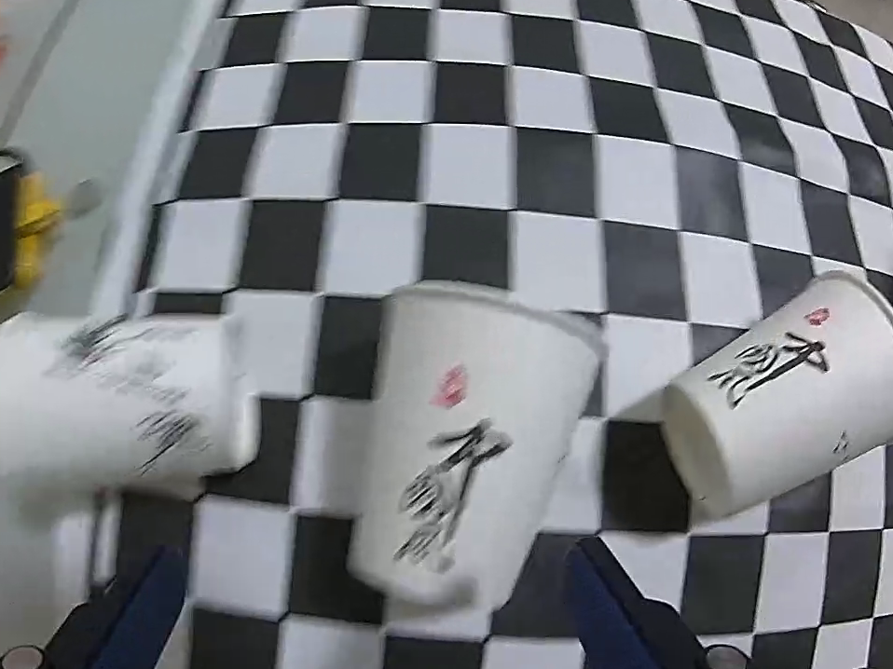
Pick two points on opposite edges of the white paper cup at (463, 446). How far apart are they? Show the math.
True size ≈ 5.9 cm
Opposite edges: (371, 433), (561, 461)
Size in the image = √((561 - 371)² + (461 - 433)²) = 192 px
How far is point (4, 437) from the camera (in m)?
0.164
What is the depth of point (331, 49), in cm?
26.0
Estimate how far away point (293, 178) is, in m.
0.243
